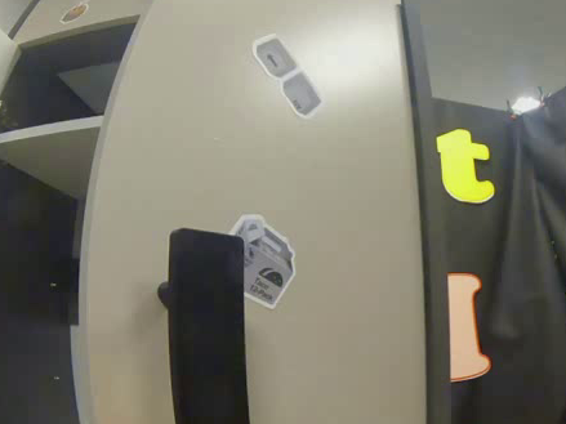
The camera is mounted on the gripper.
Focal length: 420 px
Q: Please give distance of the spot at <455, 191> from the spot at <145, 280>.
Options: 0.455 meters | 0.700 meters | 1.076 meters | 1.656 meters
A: 1.076 meters
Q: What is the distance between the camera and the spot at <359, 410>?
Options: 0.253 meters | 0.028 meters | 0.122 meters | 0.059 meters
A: 0.253 meters
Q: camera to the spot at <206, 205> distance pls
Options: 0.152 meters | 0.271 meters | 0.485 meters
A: 0.271 meters
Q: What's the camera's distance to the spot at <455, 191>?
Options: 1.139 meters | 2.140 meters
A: 1.139 meters
